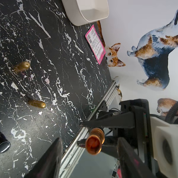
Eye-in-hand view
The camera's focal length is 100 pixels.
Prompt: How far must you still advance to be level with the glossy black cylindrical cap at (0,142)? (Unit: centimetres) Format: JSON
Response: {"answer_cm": 6.0}

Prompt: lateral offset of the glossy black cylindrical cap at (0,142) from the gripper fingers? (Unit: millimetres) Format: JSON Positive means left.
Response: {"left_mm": 171}

